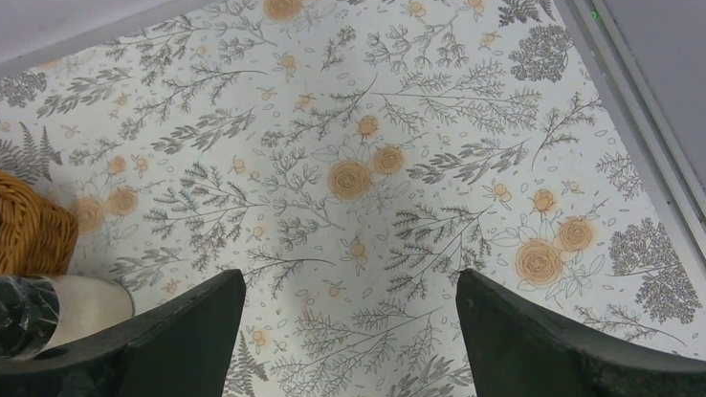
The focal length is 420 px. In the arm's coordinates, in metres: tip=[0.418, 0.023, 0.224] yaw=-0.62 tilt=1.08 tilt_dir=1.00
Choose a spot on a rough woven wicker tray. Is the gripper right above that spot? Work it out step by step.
Rough woven wicker tray: at (32, 249)
Where the gripper would land: (373, 298)
Offset right in the image ≈ -0.282 m
Offset up in the image ≈ 0.040 m
Image right, in the arm's axes = (cos(yaw), sin(yaw)) = (cos(-0.62), sin(-0.62)) = (0.814, -0.581)
Image up, in the arm's axes = (-sin(yaw), cos(yaw)) = (0.581, 0.814)
Move = offset right × image right + offset up × image up = -0.282 × (0.814, -0.581) + 0.040 × (0.581, 0.814) = (-0.206, 0.196) m
New position = tip + move = (0.418, 0.023) + (-0.206, 0.196) = (0.212, 0.219) m
Length of the move = √((-0.206)² + 0.196²) = 0.284 m
Lined up (within 0.02 m)? 0.284 ≥ 0.02, so no
